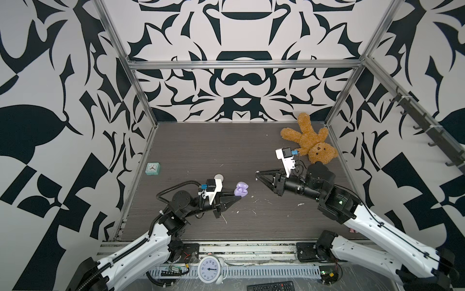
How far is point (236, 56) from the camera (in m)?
0.941
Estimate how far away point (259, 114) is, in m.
1.247
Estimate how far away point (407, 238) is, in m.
0.438
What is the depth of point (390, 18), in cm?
78.6
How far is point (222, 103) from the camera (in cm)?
117.9
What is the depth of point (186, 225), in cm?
59.6
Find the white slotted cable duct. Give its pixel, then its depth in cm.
(233, 271), 72.0 cm
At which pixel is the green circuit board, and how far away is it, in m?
(329, 274), 0.718 m
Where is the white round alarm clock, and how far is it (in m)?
(211, 269), 0.698 m
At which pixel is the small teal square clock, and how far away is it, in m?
(153, 168), 0.990 m
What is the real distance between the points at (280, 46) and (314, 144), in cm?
54.1
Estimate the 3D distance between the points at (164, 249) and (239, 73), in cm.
88.9
